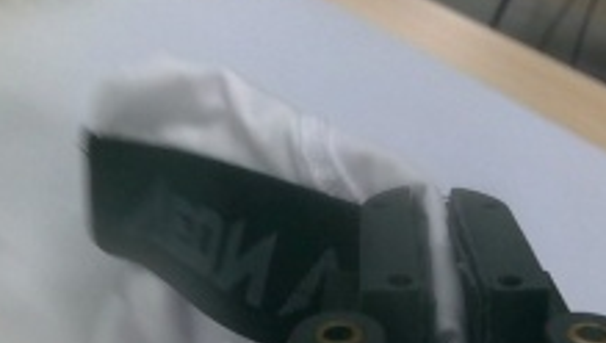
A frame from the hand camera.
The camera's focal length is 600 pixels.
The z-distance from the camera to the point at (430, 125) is 0.321m.
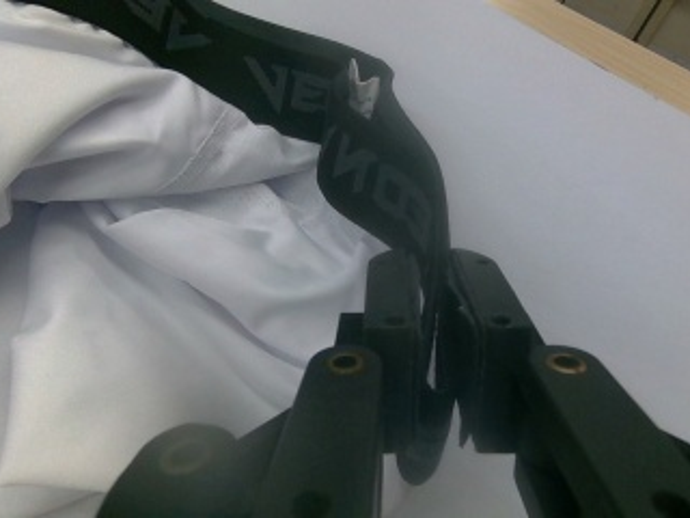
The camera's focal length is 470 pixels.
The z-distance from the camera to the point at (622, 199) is 0.213m.
